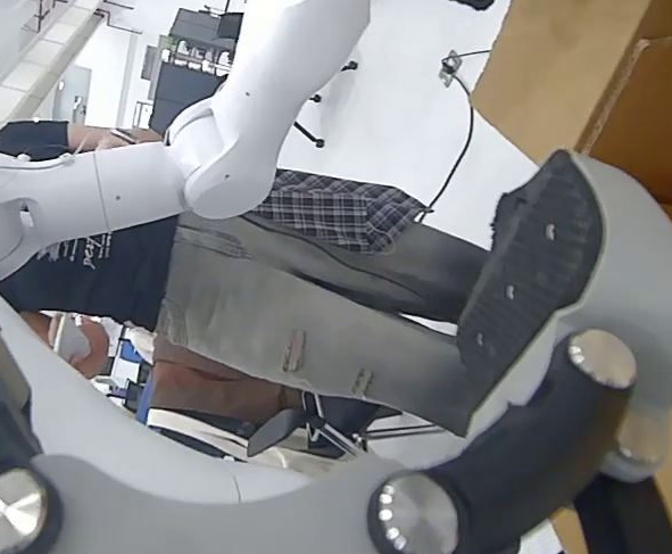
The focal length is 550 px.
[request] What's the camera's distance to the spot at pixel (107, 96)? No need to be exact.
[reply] Around 5641 mm.
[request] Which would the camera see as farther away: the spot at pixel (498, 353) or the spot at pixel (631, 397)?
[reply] I'd go with the spot at pixel (498, 353).
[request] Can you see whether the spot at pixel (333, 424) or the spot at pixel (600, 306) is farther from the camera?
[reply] the spot at pixel (333, 424)
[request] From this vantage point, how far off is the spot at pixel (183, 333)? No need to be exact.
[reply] About 879 mm from the camera.
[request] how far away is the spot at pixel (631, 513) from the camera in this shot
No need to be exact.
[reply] I'd say 85 mm.
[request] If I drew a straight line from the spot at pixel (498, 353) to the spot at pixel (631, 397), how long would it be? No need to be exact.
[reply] Looks like 26 mm.
